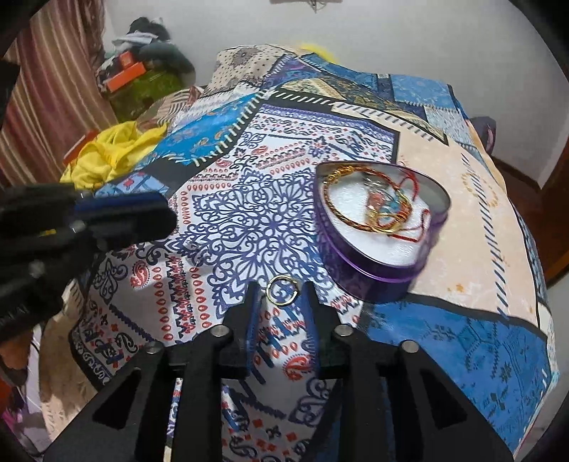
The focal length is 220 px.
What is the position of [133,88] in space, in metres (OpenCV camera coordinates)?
(-0.972, -0.987, 0.991)

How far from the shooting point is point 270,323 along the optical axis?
0.378 feet

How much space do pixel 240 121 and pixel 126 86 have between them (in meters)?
1.498

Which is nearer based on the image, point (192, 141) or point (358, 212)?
point (358, 212)

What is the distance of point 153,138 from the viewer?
1.509 feet

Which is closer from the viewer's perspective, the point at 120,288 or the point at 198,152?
the point at 120,288

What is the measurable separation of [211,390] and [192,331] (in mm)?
70

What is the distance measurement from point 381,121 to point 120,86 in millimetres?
1653

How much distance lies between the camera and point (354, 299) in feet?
0.383

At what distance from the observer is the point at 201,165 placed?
19.7cm

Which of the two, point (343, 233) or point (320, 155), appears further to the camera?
point (320, 155)

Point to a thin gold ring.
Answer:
[282, 290]

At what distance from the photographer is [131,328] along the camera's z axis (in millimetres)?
98

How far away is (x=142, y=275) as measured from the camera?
4.48 inches

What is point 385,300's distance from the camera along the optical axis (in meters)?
0.109

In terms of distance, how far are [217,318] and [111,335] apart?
0.226ft

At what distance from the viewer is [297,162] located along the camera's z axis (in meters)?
0.198

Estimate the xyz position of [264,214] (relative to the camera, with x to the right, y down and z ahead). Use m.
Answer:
(-0.010, -0.015, 0.163)
